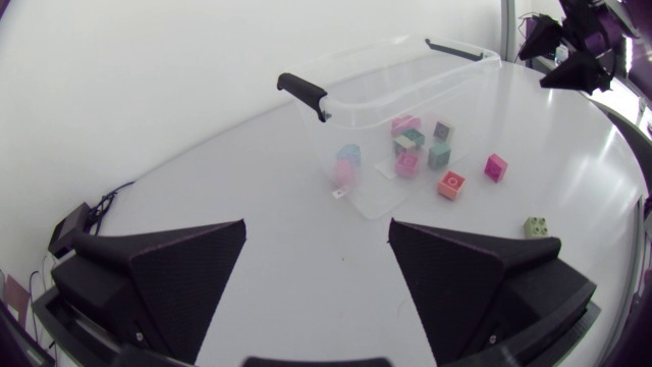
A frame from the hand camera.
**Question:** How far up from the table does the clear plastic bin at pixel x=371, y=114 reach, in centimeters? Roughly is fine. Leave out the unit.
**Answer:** 18

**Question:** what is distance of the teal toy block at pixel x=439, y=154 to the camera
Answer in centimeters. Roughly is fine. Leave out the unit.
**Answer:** 29

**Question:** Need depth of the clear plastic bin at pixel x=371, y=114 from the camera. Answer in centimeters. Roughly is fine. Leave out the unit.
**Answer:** 16

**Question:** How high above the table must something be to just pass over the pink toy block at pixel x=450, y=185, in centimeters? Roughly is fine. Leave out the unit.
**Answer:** 2

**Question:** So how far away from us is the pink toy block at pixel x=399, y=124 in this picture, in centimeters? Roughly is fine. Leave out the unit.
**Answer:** 21

